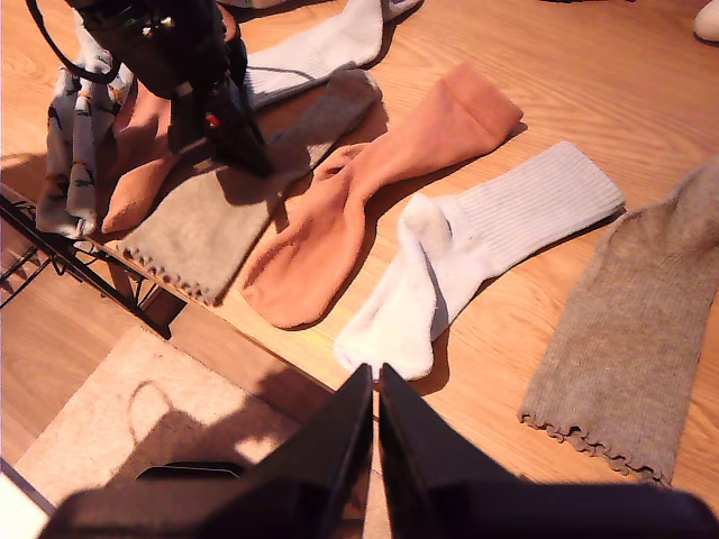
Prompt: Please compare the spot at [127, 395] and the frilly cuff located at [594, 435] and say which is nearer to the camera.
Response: the frilly cuff located at [594, 435]

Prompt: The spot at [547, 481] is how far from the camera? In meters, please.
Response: 0.280 m

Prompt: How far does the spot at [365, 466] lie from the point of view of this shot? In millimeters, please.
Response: 107 mm

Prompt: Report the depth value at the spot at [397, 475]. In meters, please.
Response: 0.097 m

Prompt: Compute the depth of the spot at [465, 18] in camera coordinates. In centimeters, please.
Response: 46.8 cm

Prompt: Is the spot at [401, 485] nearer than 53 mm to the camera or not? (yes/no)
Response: no

